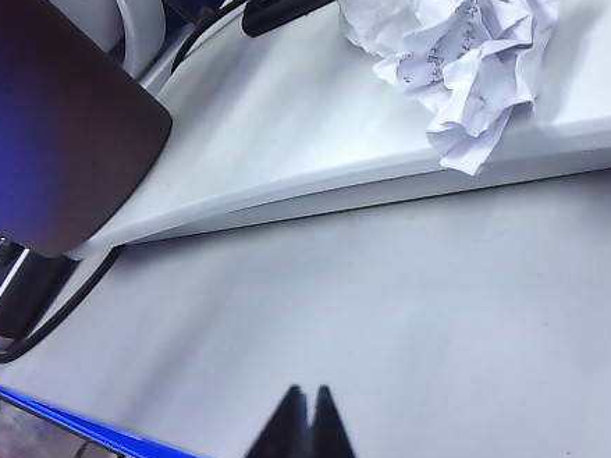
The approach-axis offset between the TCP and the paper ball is 18.1 cm.
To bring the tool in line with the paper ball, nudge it right.
